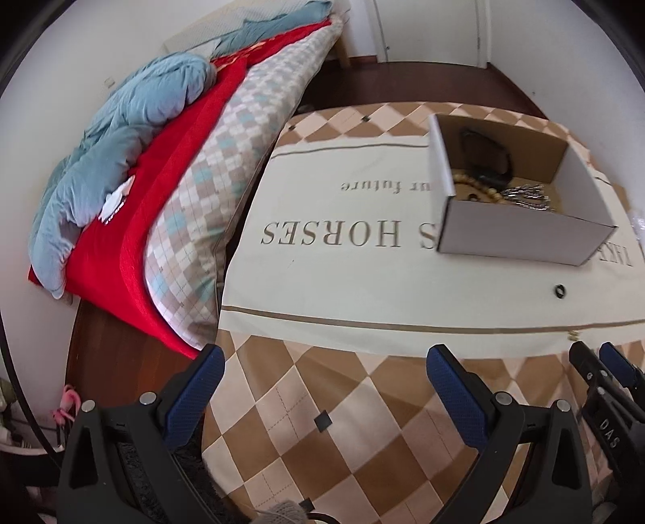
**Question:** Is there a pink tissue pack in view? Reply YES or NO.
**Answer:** NO

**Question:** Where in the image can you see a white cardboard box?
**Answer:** column 520, row 238

